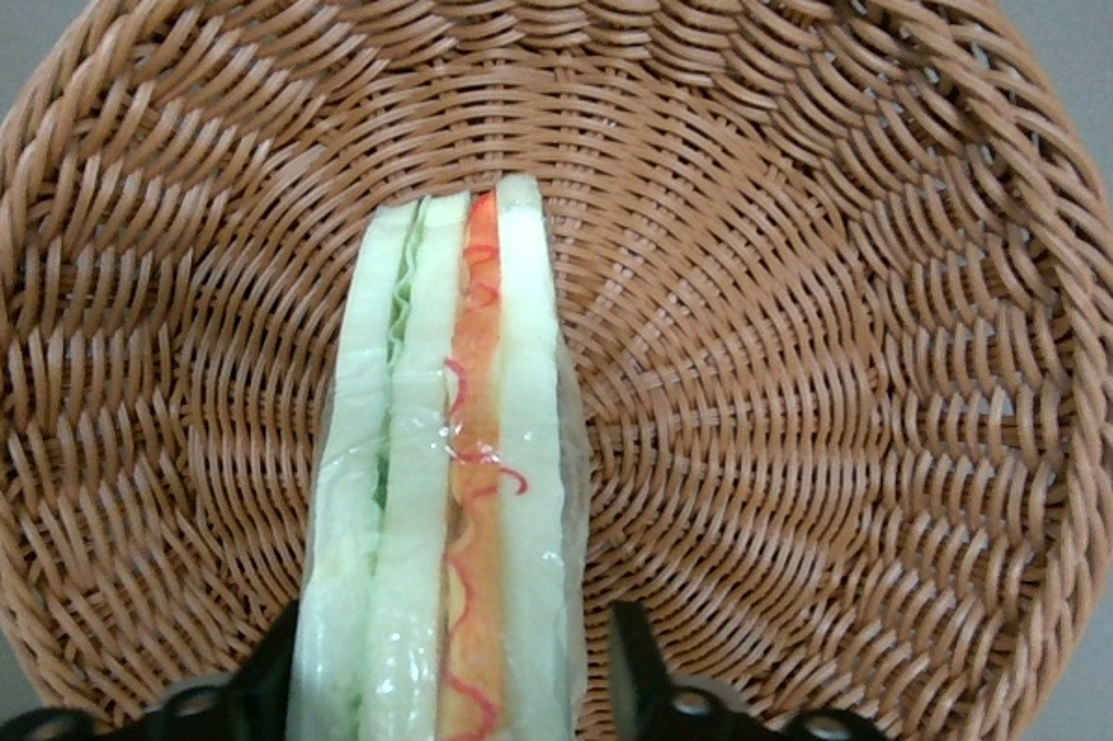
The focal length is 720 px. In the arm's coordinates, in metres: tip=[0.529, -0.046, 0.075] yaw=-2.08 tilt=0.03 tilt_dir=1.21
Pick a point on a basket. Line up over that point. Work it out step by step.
Basket: pixel (829, 212)
Spot straight below the gripper: (469, 630)
Gap right in the image ≈ 0.098 m
Gap up in the image ≈ 0.096 m
Image right, in the arm's axes = (cos(yaw), sin(yaw)) = (cos(-2.08), sin(-2.08)) = (-0.487, -0.873)
Image up, in the arm's axes = (-sin(yaw), cos(yaw)) = (0.873, -0.487)
Move = gap right × image right + gap up × image up = 0.098 × (-0.487, -0.873) + 0.096 × (0.873, -0.487) = (0.036, -0.132) m
New position = tip + move = (0.529, -0.046) + (0.036, -0.132) = (0.565, -0.178) m
Distance to move = √(0.036² + (-0.132)²) = 0.137 m
Already lined up (within 0.02 m)? 0.137 ≥ 0.02, so no
